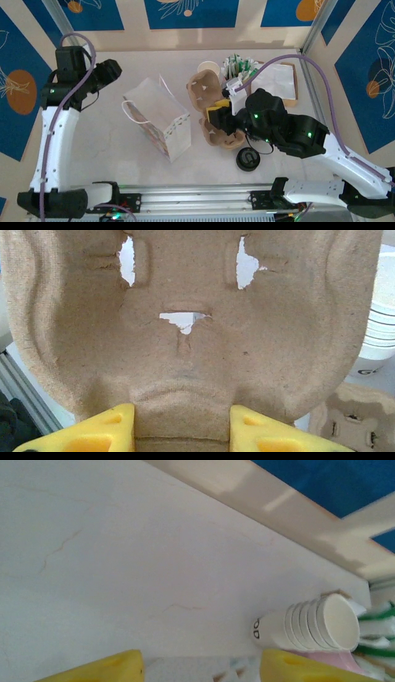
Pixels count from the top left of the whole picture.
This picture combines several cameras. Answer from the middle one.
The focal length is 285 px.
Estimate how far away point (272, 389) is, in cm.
9.1
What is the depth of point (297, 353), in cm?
9.1
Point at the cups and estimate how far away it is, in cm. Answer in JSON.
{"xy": [387, 312], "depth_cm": 30.4}
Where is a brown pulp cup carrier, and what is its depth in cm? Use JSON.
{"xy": [181, 254], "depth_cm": 11.6}
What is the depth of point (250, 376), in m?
0.095
